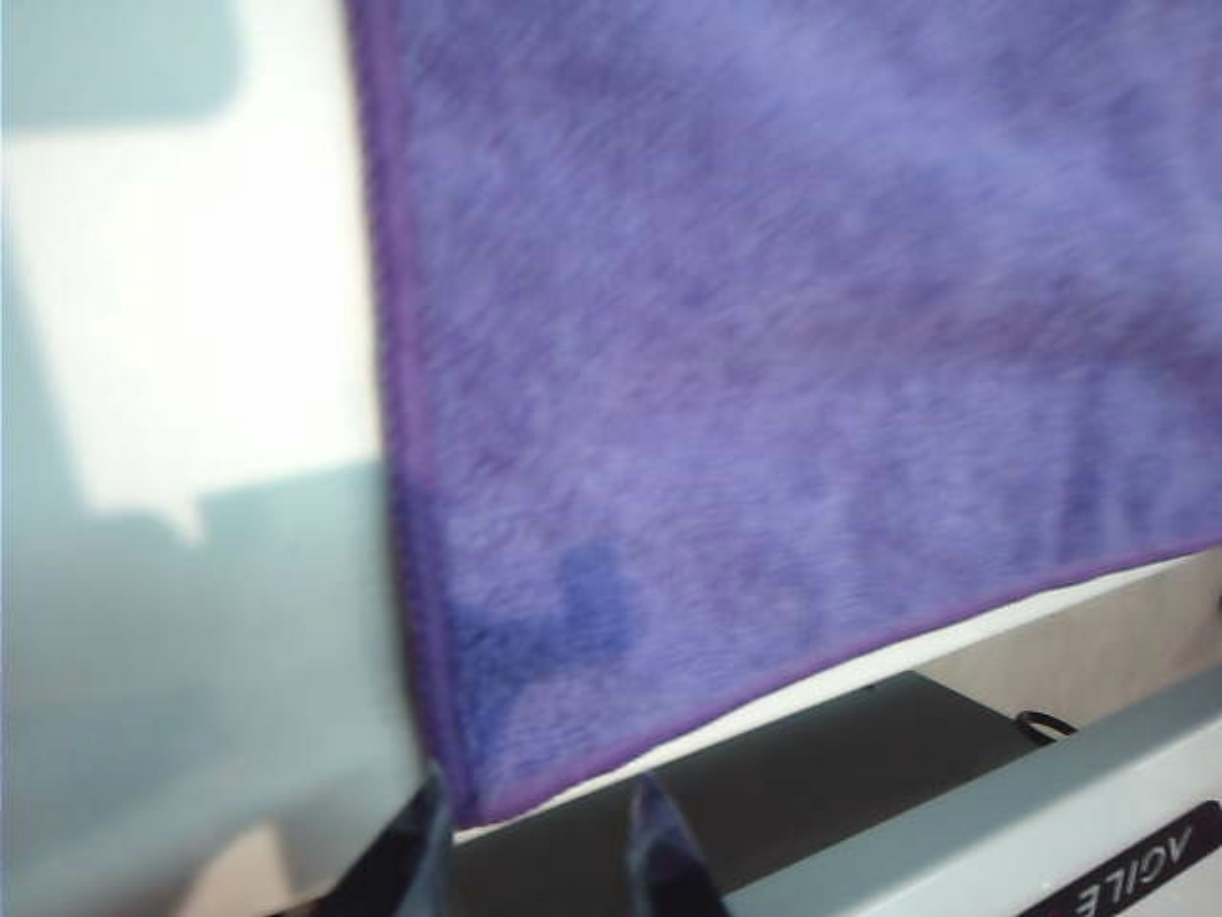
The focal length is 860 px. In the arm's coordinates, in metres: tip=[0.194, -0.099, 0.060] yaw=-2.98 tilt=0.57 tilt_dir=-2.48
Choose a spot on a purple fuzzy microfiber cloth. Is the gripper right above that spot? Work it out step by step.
Purple fuzzy microfiber cloth: pixel (804, 316)
Spot straight below the gripper: (433, 657)
Gap right in the picture ≈ 0.066 m
Gap up in the picture ≈ 0.049 m
Picture right, in the arm's axes = (cos(yaw), sin(yaw)) = (cos(-2.98), sin(-2.98)) = (-0.987, -0.161)
Picture up, in the arm's axes = (-sin(yaw), cos(yaw)) = (0.161, -0.987)
Move = gap right · picture right + gap up · picture up = 0.066 · (-0.987, -0.161) + 0.049 · (0.161, -0.987) = (-0.057, -0.059) m
Goal = tip + move = (0.194, -0.099) + (-0.057, -0.059) = (0.137, -0.158) m
Distance to move = √((-0.057)² + (-0.059)²) = 0.082 m
Lined up (within 0.02 m)? 0.082 ≥ 0.02, so no
